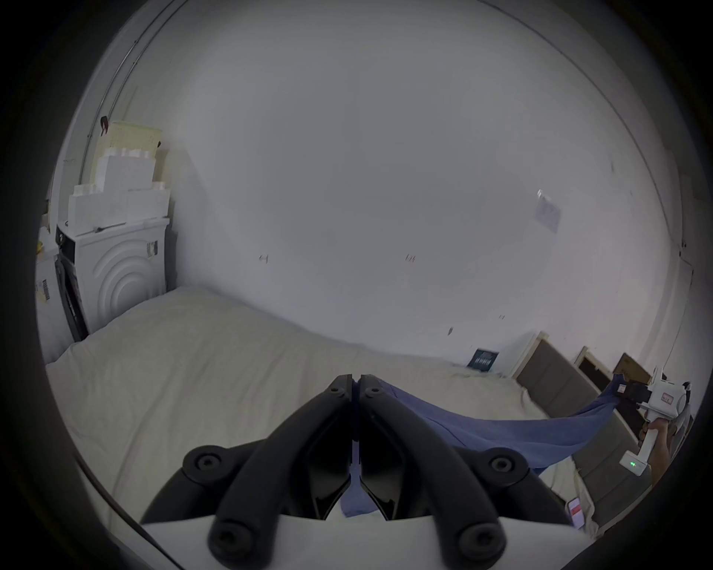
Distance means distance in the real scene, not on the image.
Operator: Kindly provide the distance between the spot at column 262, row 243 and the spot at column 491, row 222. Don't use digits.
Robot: One hundred seven centimetres
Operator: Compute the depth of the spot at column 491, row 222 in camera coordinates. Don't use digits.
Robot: Eighty-two centimetres
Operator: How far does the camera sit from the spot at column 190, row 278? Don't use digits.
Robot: Ninety-nine centimetres
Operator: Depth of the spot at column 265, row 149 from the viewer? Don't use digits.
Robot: Seventy-seven centimetres
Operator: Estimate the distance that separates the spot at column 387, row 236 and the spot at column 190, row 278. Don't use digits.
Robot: One hundred thirteen centimetres
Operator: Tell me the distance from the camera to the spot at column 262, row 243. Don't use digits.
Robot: Ninety-one centimetres
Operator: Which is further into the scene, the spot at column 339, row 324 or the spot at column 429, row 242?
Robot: The spot at column 339, row 324
